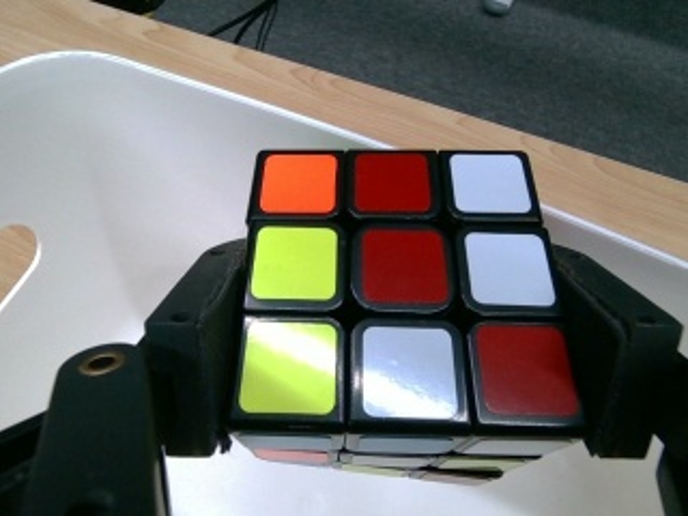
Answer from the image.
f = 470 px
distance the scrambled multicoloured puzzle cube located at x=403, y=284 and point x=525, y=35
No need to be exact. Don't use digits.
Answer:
one hundred thirty-eight centimetres
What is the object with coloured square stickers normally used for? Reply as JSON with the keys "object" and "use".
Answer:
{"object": "puzzle cube", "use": "turning its layers to solve a puzzle by matching the colours on each side"}
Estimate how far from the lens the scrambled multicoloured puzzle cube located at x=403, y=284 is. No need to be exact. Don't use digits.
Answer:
nine centimetres
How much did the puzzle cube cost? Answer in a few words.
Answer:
Can't tell from the photo.
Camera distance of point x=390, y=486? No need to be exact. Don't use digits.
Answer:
twenty-two centimetres
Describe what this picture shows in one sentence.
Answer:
A black gripper holds a scrambled puzzle cube with coloured stickers over a white tray or bin on a wooden surface.
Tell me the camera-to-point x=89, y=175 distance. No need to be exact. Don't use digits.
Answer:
seventeen centimetres
